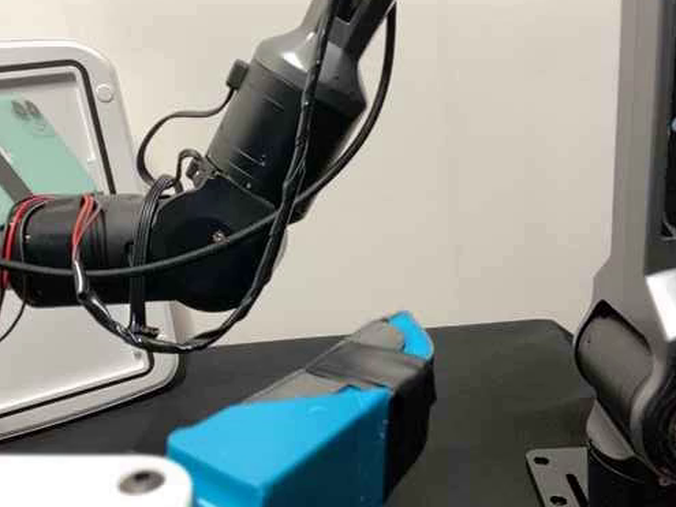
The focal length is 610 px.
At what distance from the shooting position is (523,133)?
2.349 ft

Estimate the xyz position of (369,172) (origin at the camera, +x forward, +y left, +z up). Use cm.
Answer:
(72.6, -3.7, 9.5)

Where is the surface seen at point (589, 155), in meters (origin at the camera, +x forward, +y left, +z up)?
(0.728, -0.290, 0.113)

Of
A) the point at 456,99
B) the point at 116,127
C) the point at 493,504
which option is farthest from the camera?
the point at 456,99

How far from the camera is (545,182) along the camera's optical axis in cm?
73.3

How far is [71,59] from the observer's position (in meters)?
0.559

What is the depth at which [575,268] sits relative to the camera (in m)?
0.757

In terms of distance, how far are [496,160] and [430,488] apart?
0.410 metres

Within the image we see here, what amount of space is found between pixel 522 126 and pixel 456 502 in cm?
44.6

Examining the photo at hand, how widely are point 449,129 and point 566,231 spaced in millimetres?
190

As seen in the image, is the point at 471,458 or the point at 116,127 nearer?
the point at 471,458

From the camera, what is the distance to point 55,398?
59.7 centimetres

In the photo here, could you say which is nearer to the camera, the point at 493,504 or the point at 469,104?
the point at 493,504

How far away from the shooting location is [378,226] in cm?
74.2

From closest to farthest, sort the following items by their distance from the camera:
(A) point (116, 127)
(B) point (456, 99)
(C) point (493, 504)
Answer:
(C) point (493, 504)
(A) point (116, 127)
(B) point (456, 99)

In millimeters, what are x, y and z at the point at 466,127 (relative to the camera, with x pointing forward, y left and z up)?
(710, -146, 143)

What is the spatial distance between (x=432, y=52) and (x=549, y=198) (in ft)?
0.723

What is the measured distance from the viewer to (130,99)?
67.7 centimetres

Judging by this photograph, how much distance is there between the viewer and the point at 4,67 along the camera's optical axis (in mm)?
536

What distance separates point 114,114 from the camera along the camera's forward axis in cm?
58.4

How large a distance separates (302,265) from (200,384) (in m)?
0.192

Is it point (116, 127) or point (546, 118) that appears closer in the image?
point (116, 127)

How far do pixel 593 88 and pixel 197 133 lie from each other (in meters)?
0.452
